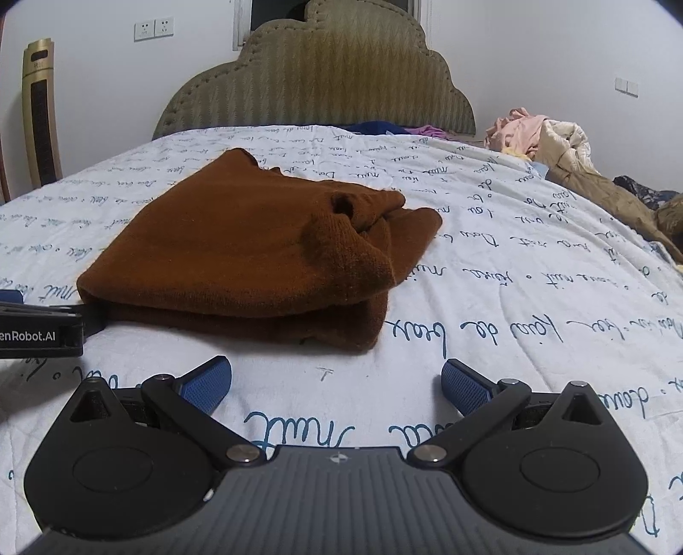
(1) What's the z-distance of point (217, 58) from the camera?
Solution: 1.055 m from the camera.
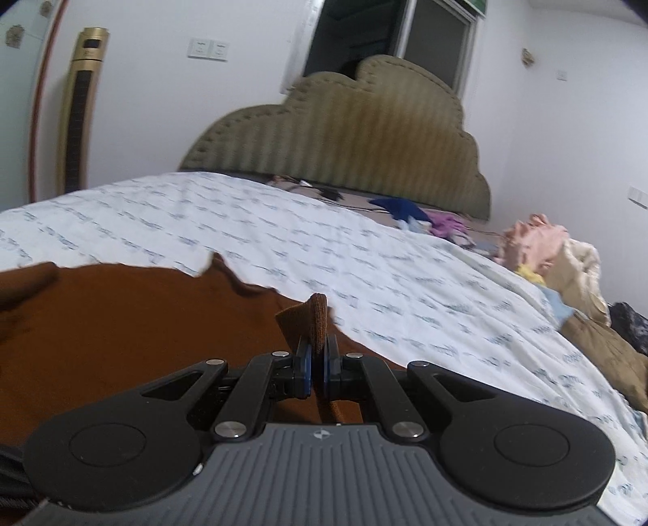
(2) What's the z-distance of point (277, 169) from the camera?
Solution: 1.305 m from the camera.
